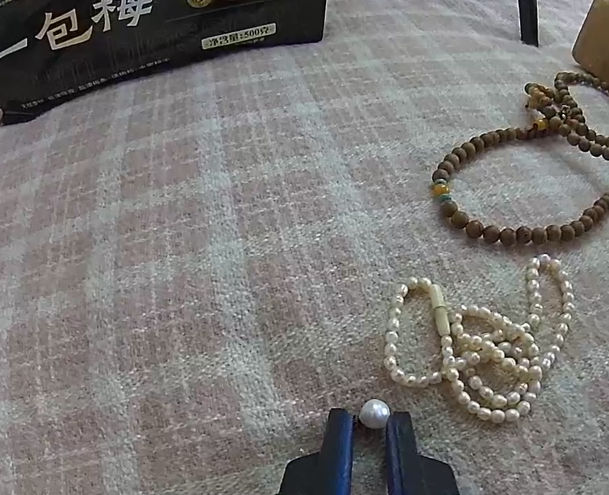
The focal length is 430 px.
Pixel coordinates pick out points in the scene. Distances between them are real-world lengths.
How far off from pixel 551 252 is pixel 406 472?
110mm

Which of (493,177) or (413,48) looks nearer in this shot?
(493,177)

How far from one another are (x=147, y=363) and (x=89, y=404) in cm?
2.5

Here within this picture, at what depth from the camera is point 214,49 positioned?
25.0 cm

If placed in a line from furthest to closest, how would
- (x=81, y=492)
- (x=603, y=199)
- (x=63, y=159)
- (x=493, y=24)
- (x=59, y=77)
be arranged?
(x=493, y=24), (x=59, y=77), (x=63, y=159), (x=603, y=199), (x=81, y=492)

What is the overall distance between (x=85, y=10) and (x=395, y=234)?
229 mm

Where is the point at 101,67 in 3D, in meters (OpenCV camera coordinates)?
(-0.131, -0.118, 0.238)

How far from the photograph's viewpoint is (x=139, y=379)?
0.13m

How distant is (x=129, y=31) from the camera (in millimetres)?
228

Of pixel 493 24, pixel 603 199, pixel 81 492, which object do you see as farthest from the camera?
pixel 493 24

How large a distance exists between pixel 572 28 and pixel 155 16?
35.0cm

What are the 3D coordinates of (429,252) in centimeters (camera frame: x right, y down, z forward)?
(4.5, 0.1, 15.1)

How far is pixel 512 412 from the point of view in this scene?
11.1cm

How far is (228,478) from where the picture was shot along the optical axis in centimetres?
10.7

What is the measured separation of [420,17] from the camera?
11.54 inches

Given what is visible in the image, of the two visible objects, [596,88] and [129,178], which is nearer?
[129,178]

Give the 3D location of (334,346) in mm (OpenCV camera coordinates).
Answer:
(9, 30, 130)

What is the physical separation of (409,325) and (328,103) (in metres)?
0.13

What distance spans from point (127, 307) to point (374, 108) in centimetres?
14.7

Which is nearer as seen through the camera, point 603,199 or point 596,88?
point 603,199

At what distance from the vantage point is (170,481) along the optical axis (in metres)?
0.11

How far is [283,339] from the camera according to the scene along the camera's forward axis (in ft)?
0.44

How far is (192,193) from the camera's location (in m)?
0.18
